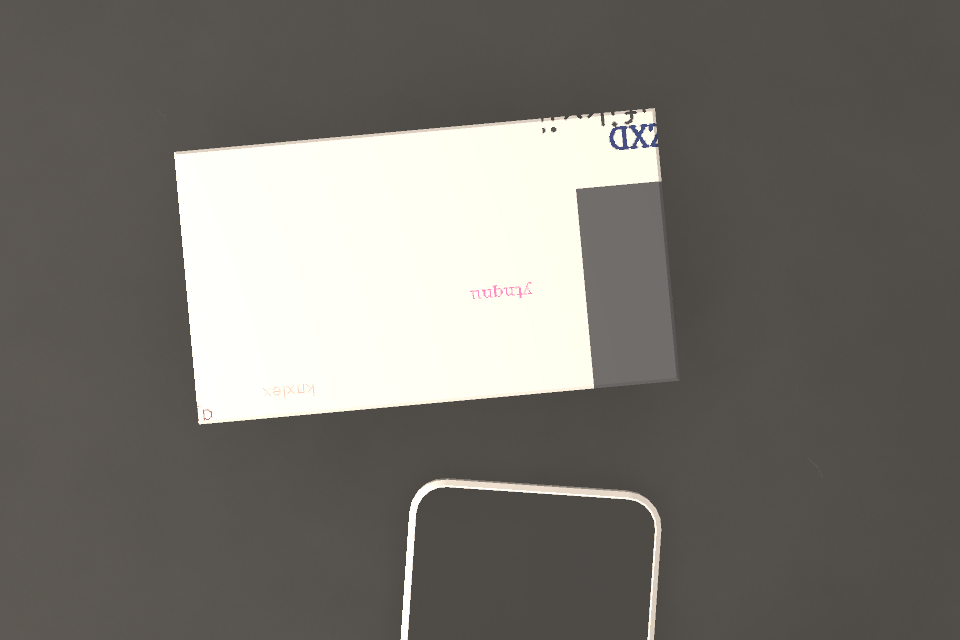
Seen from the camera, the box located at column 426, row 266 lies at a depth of 445 millimeters.
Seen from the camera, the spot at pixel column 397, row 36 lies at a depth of 524 millimeters.
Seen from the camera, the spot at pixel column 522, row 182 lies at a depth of 445 millimeters.
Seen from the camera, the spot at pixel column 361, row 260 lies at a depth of 445 millimeters.
